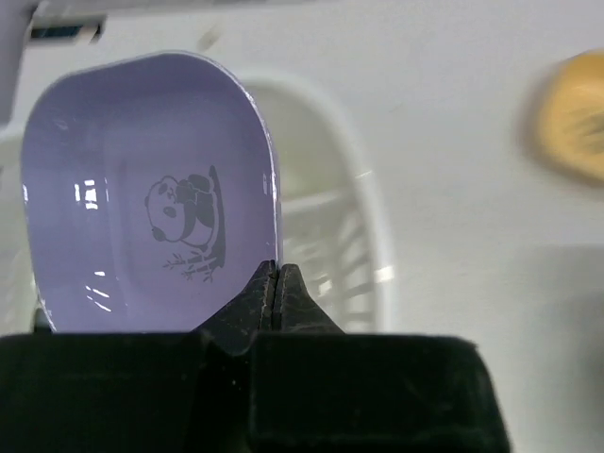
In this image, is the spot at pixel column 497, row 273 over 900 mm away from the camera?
no
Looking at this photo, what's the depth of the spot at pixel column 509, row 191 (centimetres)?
41.1 cm
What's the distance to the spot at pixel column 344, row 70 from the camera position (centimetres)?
46.4 cm
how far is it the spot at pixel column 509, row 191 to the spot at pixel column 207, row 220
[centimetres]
36.2 cm
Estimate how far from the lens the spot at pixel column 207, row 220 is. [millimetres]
191 mm
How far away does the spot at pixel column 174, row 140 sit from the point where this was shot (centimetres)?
18.9 cm
